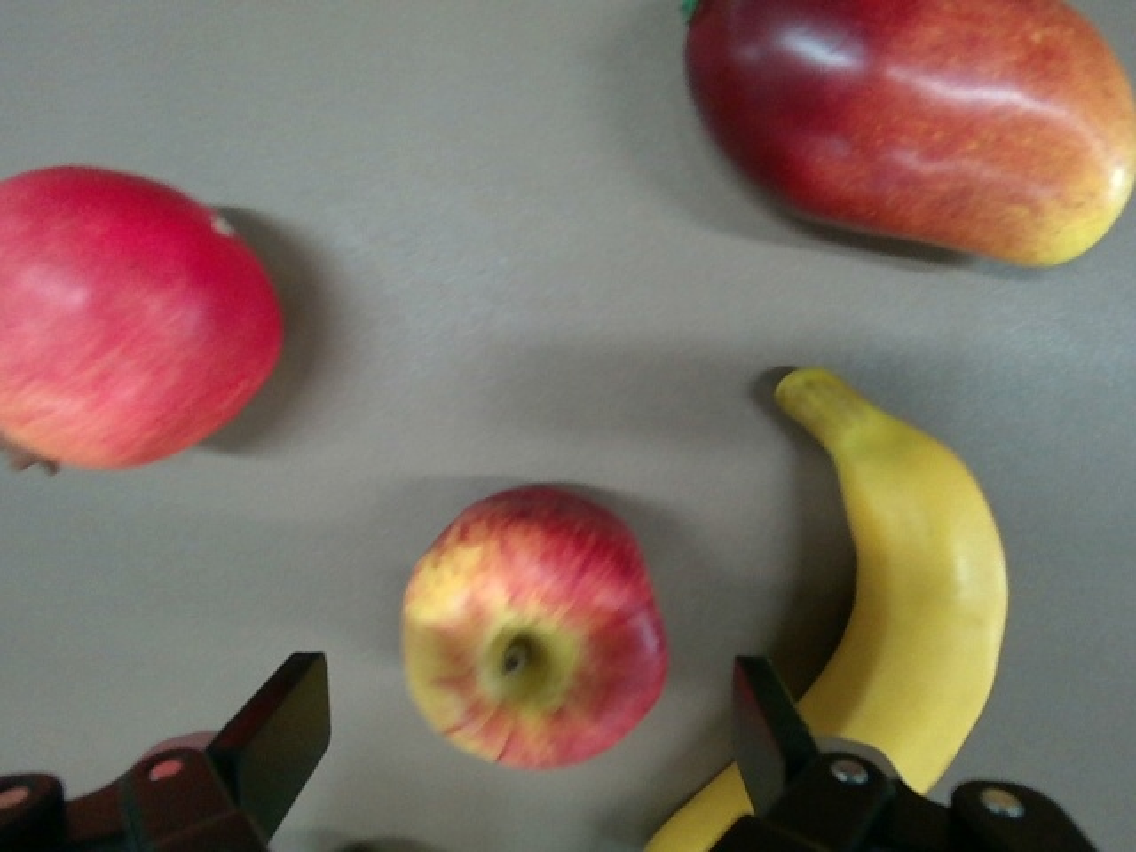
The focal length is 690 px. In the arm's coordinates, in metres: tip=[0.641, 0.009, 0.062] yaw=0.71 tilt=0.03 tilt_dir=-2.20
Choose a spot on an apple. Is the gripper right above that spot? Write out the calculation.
Apple: at (535, 639)
Spot straight below the gripper: (532, 683)
Offset right in the image ≈ 0.001 m
Offset up in the image ≈ 0.010 m
Image right, in the arm's axes = (cos(yaw), sin(yaw)) = (cos(0.71), sin(0.71)) = (0.758, 0.652)
Image up, in the arm's axes = (-sin(yaw), cos(yaw)) = (-0.652, 0.758)
Move = offset right × image right + offset up × image up = 0.001 × (0.758, 0.652) + 0.010 × (-0.652, 0.758) = (-0.006, 0.008) m
Target = tip + move = (0.641, 0.009) + (-0.006, 0.008) = (0.635, 0.017) m
Distance to move = √((-0.006)² + 0.008²) = 0.010 m
Lined up (within 0.02 m)? 0.010 < 0.02, so yes
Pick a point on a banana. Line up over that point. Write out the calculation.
Banana: at (906, 682)
Spot straight below the gripper: (532, 683)
Offset right in the image ≈ 0.104 m
Offset up in the image ≈ -0.013 m
Image right, in the arm's axes = (cos(yaw), sin(yaw)) = (cos(0.71), sin(0.71)) = (0.758, 0.652)
Image up, in the arm's axes = (-sin(yaw), cos(yaw)) = (-0.652, 0.758)
Move = offset right × image right + offset up × image up = 0.104 × (0.758, 0.652) + (-0.013) × (-0.652, 0.758) = (0.087, 0.058) m
Target = tip + move = (0.641, 0.009) + (0.087, 0.058) = (0.728, 0.067) m
Distance to move = √(0.087² + 0.058²) = 0.105 m
Lined up before the move (within 0.02 m)? 0.105 ≥ 0.02, so no
